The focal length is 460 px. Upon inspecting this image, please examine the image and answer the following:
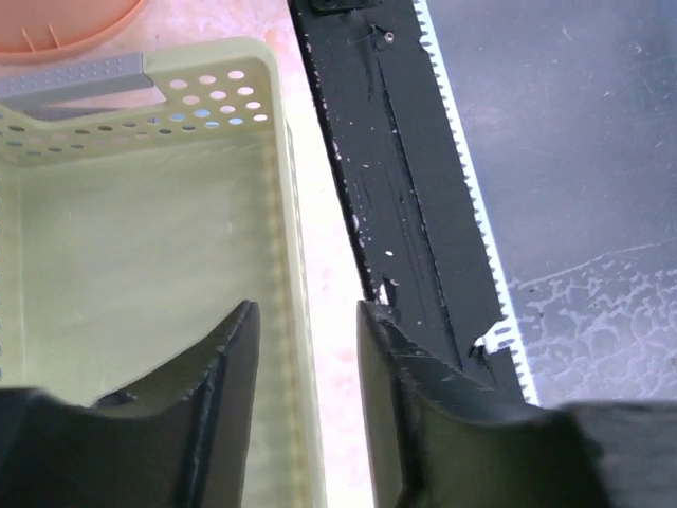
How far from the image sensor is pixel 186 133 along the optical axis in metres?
0.27

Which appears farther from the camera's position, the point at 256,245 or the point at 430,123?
the point at 430,123

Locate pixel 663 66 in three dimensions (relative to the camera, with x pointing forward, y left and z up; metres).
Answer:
(0.525, -0.358, 0.207)

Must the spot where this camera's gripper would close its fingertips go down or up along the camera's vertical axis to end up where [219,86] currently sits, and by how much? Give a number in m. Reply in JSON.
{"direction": "up", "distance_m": 0.102}

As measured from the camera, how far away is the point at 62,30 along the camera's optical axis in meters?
0.31

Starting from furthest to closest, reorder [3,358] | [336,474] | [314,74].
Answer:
1. [314,74]
2. [336,474]
3. [3,358]

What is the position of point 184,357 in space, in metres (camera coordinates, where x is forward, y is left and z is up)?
(0.093, 0.032, -0.022)

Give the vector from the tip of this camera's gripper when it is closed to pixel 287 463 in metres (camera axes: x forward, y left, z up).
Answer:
(0.122, 0.020, -0.106)

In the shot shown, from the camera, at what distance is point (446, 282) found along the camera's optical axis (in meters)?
0.41

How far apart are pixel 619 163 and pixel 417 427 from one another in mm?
517

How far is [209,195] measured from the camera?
0.920 feet

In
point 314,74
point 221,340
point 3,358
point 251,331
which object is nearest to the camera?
point 221,340

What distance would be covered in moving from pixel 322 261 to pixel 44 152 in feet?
0.69

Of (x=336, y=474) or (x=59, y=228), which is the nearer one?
(x=59, y=228)

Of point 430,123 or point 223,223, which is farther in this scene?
point 430,123

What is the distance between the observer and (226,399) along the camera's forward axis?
85 mm

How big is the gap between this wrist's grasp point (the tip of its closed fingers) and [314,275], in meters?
0.23

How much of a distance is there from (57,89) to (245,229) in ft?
0.40

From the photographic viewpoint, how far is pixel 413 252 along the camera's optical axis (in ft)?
1.32

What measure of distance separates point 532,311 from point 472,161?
149mm

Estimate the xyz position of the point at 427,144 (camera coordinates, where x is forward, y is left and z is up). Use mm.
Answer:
(418, -80, 99)

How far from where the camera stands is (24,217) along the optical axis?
0.29m

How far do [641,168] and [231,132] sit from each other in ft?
1.44

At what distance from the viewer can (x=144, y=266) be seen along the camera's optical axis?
0.28 m

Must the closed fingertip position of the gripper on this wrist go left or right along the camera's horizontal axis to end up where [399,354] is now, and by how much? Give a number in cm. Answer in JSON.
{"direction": "right", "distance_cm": 2.3}

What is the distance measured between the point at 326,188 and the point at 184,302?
0.536 feet

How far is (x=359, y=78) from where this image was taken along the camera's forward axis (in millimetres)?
407
